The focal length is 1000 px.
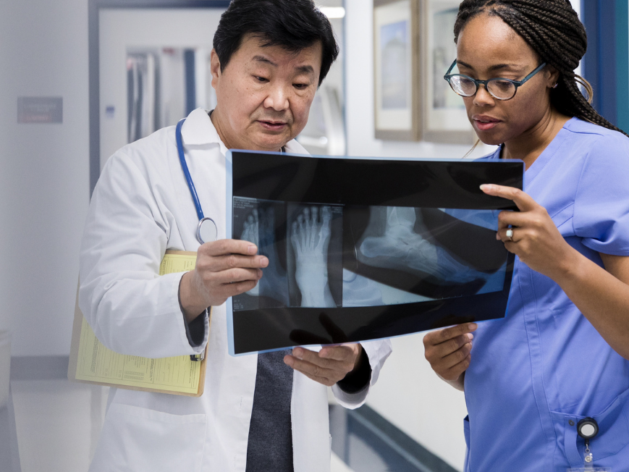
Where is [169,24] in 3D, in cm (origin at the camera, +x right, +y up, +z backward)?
(-96, 140, -652)

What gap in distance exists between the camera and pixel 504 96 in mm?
1171

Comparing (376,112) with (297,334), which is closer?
(297,334)

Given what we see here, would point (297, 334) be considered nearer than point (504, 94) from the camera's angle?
Yes

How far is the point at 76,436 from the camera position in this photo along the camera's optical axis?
0.56 metres

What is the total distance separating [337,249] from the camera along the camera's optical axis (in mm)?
902

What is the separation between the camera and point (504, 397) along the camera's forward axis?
122 centimetres

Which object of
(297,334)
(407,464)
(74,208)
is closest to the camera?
(74,208)

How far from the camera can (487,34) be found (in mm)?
1176

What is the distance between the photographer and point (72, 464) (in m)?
0.56

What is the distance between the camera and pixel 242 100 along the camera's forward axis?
116 centimetres

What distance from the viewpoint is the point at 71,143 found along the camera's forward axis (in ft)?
1.54

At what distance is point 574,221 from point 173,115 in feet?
17.9

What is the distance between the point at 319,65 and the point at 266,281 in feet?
1.30

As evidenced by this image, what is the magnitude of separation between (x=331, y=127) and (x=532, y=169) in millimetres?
6679

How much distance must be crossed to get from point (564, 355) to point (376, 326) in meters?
0.35

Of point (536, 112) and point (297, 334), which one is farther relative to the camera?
point (536, 112)

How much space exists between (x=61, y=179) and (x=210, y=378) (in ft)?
2.30

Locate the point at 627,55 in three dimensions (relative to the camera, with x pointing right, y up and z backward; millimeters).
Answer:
(1018, 589, -3275)

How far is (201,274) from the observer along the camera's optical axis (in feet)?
2.99

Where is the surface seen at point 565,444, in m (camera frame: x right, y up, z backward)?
(0.29, -0.24, -1.20)

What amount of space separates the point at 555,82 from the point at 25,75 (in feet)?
2.99

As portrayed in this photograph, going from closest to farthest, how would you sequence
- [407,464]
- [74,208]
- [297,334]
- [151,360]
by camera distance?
1. [74,208]
2. [297,334]
3. [151,360]
4. [407,464]
